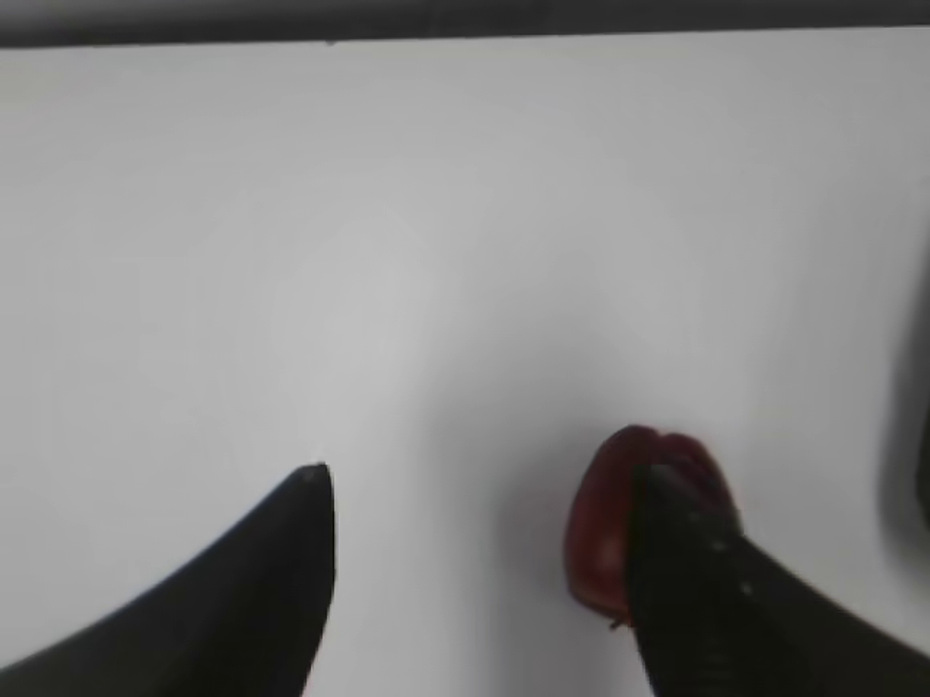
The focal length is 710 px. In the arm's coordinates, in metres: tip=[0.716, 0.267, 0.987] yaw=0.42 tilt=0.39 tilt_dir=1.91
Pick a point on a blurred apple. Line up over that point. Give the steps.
Blurred apple: pixel (611, 508)
Going straight down, the gripper lands at: (459, 413)
Gap right in the image: about 0.059 m
Gap up in the image: about -0.032 m
Image right, in the arm's axes = (cos(yaw), sin(yaw)) = (cos(0.42), sin(0.42)) = (0.913, 0.408)
Image up, in the arm's axes = (-sin(yaw), cos(yaw)) = (-0.408, 0.913)
Move = gap right * image right + gap up * image up = 0.059 * (0.913, 0.408) + (-0.032) * (-0.408, 0.913) = (0.067, -0.005) m
New position = tip + move = (0.716, 0.267) + (0.067, -0.005) = (0.783, 0.262) m
Length of the move = sqrt(0.067^2 + (-0.005)^2) = 0.067 m
Lined up before the move (within 0.02 m)? 0.067 >= 0.02, so no
